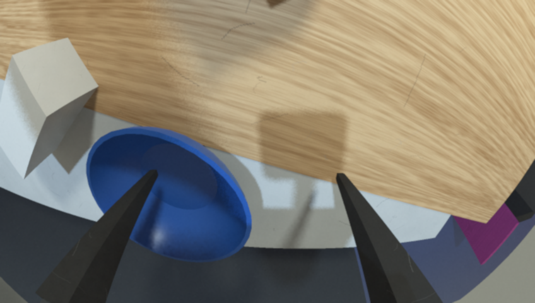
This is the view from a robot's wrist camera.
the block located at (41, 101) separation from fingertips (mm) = 126
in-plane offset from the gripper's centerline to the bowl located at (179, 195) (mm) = left by 54 / down by 35
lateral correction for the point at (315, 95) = right
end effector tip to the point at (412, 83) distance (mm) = 115
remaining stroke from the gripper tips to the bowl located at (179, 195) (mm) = 21
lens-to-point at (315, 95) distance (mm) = 121
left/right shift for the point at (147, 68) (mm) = left by 57
